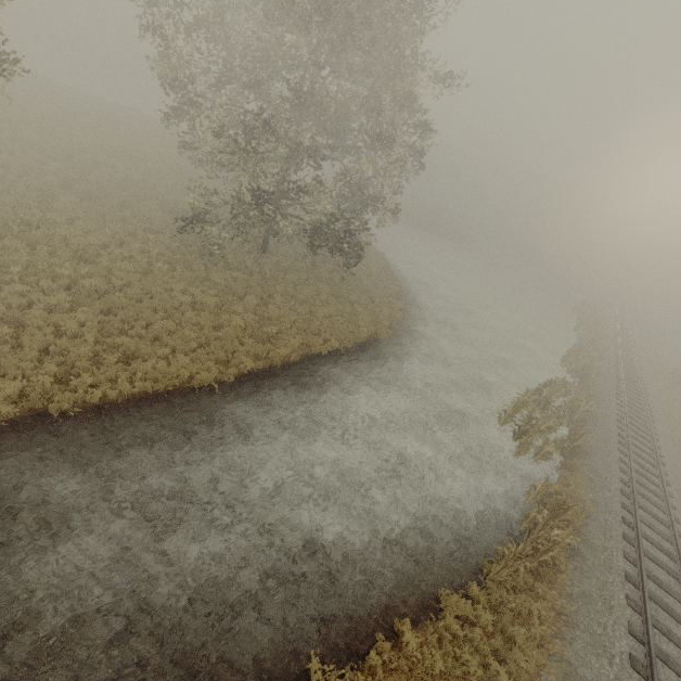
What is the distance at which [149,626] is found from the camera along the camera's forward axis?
6.81 meters

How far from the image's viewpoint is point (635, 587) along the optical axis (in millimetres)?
11157

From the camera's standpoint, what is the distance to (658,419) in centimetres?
2473

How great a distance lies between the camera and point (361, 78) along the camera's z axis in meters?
16.8

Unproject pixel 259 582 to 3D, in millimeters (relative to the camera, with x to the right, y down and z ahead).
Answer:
(-1871, 5633, 8098)

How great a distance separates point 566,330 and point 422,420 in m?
31.9

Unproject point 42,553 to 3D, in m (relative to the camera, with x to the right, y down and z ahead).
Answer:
(-6.04, 4.33, 7.08)

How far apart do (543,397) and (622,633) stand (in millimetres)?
11728

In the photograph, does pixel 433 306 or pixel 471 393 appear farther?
pixel 433 306

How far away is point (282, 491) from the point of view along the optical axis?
33.4ft

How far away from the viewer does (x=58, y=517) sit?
25.1 ft

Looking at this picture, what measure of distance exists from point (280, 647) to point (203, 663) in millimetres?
1515

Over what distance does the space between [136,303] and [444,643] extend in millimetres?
14697

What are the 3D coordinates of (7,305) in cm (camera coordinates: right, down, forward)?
(-1096, -116, 1142)

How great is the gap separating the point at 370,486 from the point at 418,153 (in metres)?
17.7

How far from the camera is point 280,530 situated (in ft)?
30.3

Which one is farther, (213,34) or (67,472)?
(213,34)

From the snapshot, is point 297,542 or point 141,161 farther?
point 141,161

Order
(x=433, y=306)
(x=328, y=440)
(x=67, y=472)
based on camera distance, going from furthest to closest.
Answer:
(x=433, y=306) > (x=328, y=440) > (x=67, y=472)

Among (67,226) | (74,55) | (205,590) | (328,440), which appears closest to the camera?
(205,590)

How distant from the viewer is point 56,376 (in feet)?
33.6
